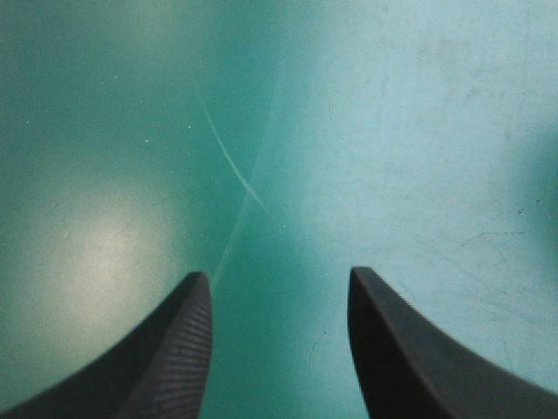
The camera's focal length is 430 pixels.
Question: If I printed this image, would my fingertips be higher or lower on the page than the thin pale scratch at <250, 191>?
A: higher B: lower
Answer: B: lower

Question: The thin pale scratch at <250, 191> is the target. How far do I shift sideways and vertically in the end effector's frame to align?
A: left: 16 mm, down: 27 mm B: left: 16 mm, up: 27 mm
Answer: A: left: 16 mm, down: 27 mm

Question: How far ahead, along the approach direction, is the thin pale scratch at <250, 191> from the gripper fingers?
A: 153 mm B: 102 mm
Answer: A: 153 mm

